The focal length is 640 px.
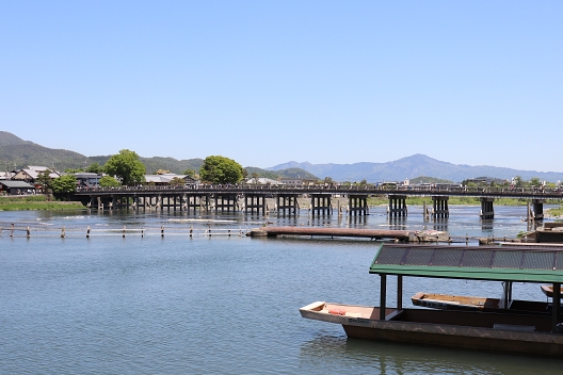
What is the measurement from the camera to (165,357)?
23781 mm

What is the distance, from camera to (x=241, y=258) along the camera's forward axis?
52190 millimetres

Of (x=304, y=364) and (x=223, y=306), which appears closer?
(x=304, y=364)

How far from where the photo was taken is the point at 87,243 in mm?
63715

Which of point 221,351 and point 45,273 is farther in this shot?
point 45,273

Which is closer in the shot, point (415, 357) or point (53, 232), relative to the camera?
point (415, 357)

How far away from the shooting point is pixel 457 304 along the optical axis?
26669mm

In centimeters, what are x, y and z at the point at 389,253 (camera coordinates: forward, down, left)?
(2478, 252, -415)

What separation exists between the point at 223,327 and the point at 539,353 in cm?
1278

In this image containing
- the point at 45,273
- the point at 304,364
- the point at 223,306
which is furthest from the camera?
the point at 45,273

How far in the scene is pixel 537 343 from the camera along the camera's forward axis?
22.6m

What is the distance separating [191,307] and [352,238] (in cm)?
3883

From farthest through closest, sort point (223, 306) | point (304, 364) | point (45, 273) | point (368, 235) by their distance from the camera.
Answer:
point (368, 235)
point (45, 273)
point (223, 306)
point (304, 364)

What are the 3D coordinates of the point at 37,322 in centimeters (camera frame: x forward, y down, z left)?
(2913, 616, 1112)

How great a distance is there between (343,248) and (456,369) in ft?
121

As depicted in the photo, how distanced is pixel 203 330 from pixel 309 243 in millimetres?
37494

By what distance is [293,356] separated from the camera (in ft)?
78.8

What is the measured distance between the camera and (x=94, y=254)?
2176 inches

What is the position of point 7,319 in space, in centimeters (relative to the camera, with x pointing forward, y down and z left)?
(2988, 617, 1281)

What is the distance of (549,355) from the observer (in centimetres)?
2260

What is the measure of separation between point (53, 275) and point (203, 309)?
52.4ft

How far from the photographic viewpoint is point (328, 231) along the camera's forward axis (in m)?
68.1

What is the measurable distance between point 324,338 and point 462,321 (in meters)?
5.56
